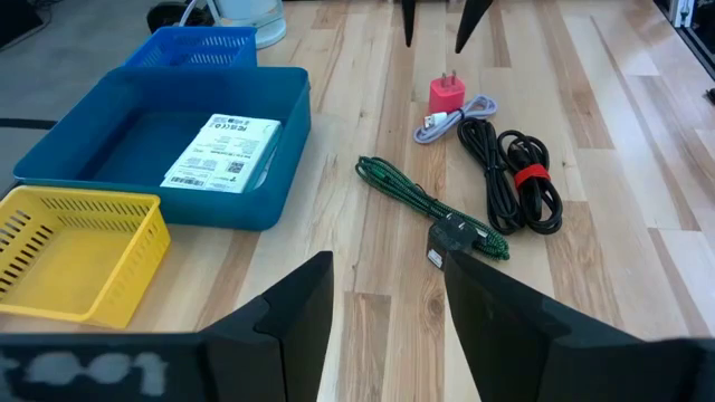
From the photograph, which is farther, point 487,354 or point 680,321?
point 680,321

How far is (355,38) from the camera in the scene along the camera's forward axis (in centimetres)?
56.5

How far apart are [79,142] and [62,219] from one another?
93 mm

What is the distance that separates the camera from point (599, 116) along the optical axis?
0.41 meters

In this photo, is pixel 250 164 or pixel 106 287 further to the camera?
pixel 250 164

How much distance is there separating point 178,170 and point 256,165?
7.8cm

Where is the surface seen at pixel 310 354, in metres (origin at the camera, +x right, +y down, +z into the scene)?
(-0.010, 0.031, 0.074)

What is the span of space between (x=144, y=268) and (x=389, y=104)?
324 mm

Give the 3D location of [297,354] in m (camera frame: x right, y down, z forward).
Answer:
(-0.011, 0.027, 0.065)

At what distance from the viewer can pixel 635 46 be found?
49.4 centimetres

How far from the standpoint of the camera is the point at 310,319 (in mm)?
73

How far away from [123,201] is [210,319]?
0.431 ft

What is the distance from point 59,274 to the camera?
334 mm

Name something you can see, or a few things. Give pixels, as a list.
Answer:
- green braided cable (425, 207)
- red tie (536, 171)

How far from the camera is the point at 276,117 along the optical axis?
45.3 centimetres

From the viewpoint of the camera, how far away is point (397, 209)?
0.36m

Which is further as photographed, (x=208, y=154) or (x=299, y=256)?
(x=208, y=154)

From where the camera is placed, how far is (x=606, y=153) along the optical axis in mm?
379
